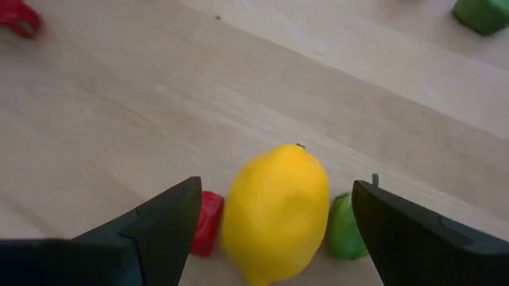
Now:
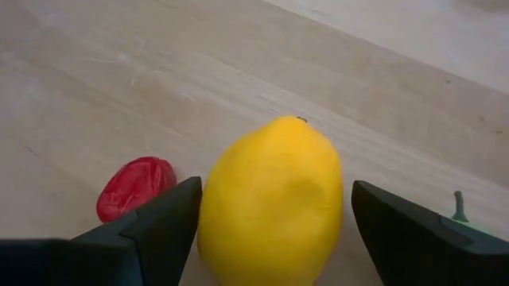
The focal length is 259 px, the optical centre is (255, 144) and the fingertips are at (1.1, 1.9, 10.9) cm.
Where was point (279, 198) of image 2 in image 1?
[281, 207]
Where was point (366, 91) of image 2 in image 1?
[355, 121]
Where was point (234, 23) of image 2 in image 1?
[247, 60]
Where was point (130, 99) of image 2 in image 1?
[164, 122]
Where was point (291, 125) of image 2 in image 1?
[292, 151]
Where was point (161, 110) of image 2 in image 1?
[188, 131]
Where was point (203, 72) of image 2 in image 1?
[222, 101]
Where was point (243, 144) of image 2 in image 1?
[256, 166]
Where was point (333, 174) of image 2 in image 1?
[322, 190]
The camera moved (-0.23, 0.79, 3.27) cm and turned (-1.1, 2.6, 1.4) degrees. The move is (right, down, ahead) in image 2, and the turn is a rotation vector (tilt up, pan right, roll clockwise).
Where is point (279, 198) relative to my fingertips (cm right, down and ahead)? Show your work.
In image 1: (281, 207)
Lens distortion: small
Corrected for the turn = (281, 207) rotated by (1.1, -2.6, -1.4) degrees = (271, 201)
Parallax in x = 271 − 279 = -8 px, too small to triangulate
Estimated depth ≈ 8.2 cm
Right of the camera = (x − centre x) × depth / focal length = (279 − 255) × 8.2 / 259 = 0.8 cm
Down from the camera = (y − centre y) × depth / focal length = (198 − 144) × 8.2 / 259 = 1.7 cm
Offset = (right, down, depth) − fingertips = (0.8, 1.7, 8.2) − (1.1, 1.9, 10.9) = (-0.3, -0.2, -2.7) cm
Between the fingers? maybe
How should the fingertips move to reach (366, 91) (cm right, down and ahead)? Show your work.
In image 1: (355, 121)
Lens distortion: small
Corrected for the turn = (355, 121) rotated by (1.1, -2.6, -1.4) degrees = (341, 114)
Parallax in x = 341 − 366 = -25 px
Pixels from centre = 341 − 255 = 86 px
Depth = (focal length × move right − pixels from centre × move ahead) / parallax = (259 × (-0.23) − 86 × 3.27) / (-25) = (-59.57 − 281.22) / (-25) = -340.79 / (-25) = 13.6 cm
Right of the camera = (x − centre x) × depth / focal length = (366 − 255) × 13.6 / 259 = 5.8 cm
Down from the camera = (y − centre y) × depth / focal length = (91 − 144) × 13.6 / 259 = -2.8 cm
Offset = (right, down, depth) − fingertips = (5.8, -2.8, 13.6) − (1.1, 1.9, 10.9) = (4.7, -4.7, 2.7) cm
Between the fingers? no
